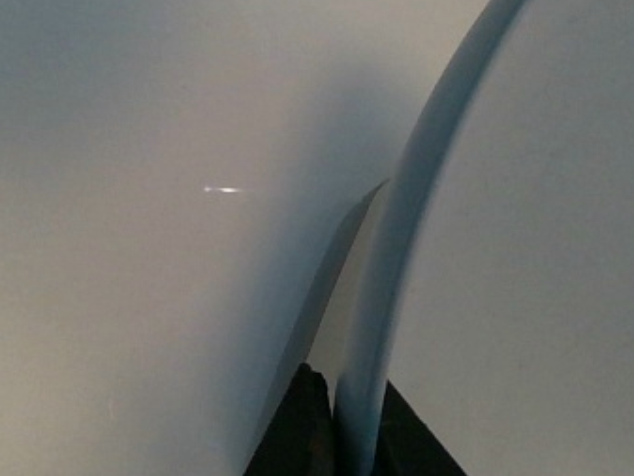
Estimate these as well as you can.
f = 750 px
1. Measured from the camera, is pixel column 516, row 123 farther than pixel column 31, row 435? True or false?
False
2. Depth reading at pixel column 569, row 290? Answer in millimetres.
136
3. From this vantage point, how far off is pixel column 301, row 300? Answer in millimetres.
479
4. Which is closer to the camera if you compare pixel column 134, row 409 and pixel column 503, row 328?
pixel column 503, row 328
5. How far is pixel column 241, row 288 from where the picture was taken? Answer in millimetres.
447
